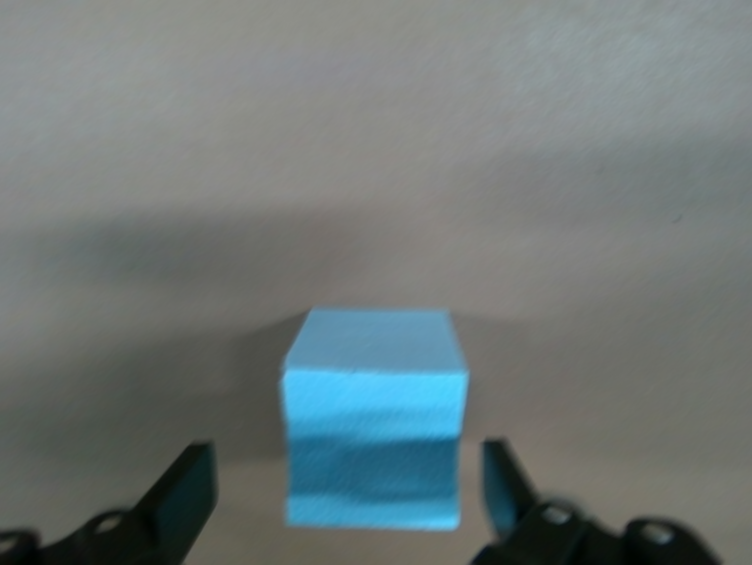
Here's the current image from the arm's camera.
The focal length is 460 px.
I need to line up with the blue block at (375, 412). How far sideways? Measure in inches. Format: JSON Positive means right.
{"right_in": 0.4}
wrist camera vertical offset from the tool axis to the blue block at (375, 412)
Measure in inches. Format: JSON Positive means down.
{"down_in": -1.0}
